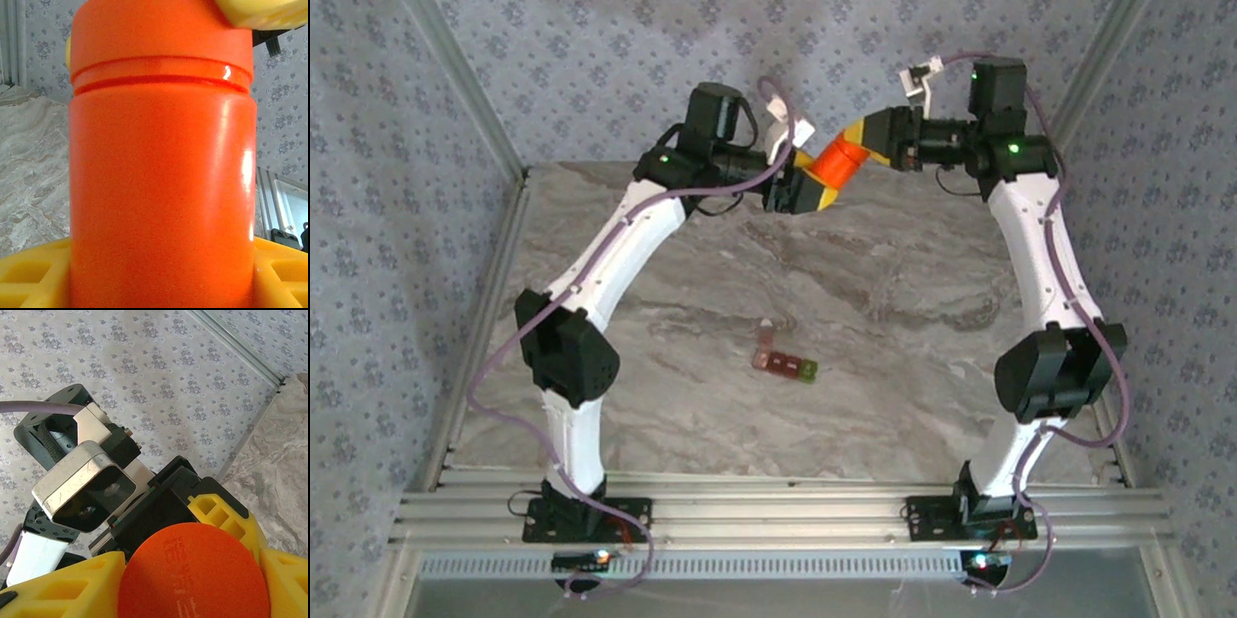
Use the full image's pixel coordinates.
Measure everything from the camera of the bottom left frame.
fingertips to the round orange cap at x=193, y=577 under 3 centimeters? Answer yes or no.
yes
